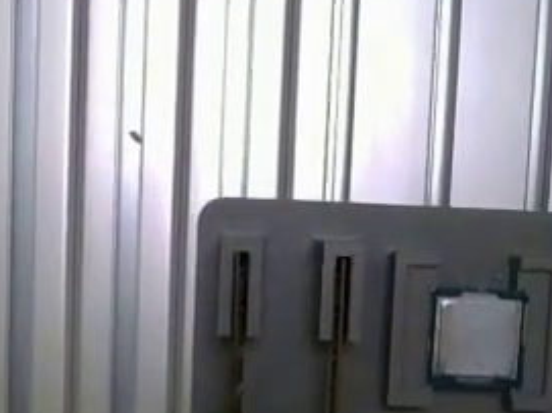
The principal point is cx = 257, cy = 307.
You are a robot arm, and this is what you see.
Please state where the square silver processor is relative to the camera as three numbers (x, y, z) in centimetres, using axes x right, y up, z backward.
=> [8.1, -1.2, -29.7]
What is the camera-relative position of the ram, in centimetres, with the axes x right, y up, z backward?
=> [2.8, -3.5, -30.4]
